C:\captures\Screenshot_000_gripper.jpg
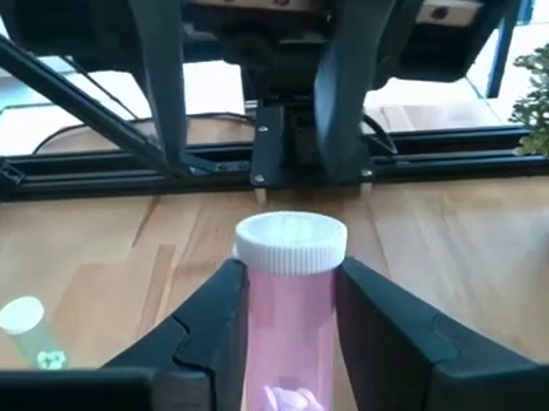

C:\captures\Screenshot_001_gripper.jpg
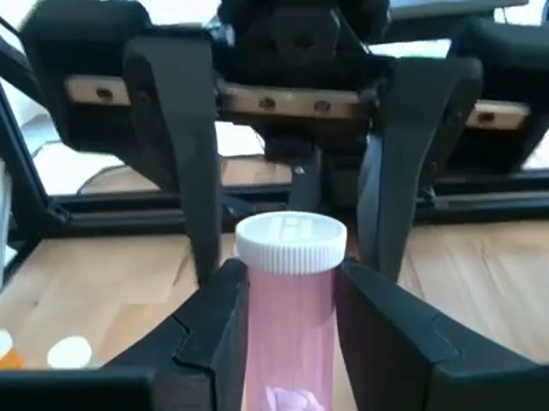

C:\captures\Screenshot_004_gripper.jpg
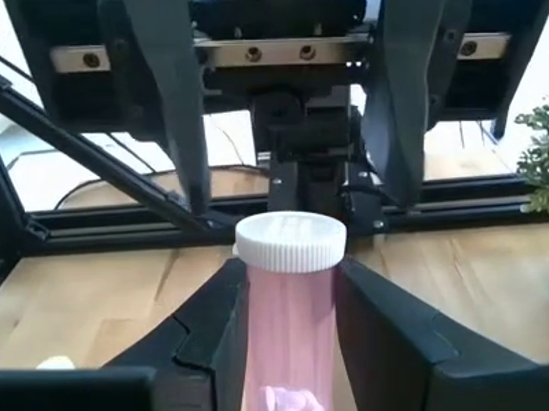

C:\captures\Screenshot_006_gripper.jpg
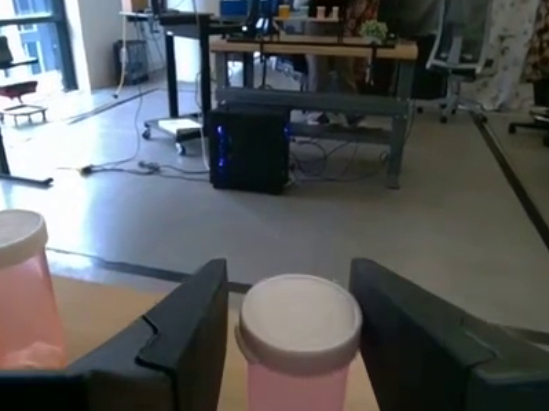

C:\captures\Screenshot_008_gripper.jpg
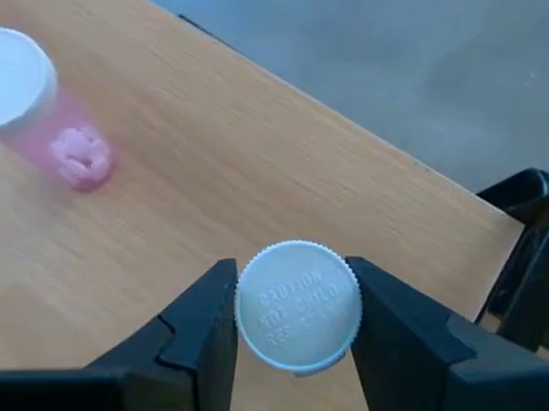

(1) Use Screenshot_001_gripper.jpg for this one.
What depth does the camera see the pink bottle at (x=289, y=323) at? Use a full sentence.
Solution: The photo places the pink bottle at (x=289, y=323) at a depth of 102 mm.
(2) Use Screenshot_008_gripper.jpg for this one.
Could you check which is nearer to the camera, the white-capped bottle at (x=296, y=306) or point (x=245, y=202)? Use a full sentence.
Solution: Of the white-capped bottle at (x=296, y=306) and point (x=245, y=202), nearest the camera position is the white-capped bottle at (x=296, y=306).
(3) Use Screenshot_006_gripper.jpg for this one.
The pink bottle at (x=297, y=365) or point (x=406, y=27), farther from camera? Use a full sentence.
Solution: Of the pair the pink bottle at (x=297, y=365) and point (x=406, y=27), the one farther out is point (x=406, y=27).
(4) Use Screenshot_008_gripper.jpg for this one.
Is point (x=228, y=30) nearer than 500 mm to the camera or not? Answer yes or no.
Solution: No
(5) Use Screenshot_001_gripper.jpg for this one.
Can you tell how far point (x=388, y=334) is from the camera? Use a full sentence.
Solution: Judging by eye, point (x=388, y=334) is 73 mm from the camera.
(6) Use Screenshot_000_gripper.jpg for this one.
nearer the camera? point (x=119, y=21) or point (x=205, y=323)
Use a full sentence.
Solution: In the depth comparison of point (x=119, y=21) and point (x=205, y=323), the closer one is point (x=205, y=323).
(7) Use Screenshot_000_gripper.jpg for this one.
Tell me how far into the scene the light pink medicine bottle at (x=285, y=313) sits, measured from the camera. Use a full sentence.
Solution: The depth of the light pink medicine bottle at (x=285, y=313) is 100 mm.
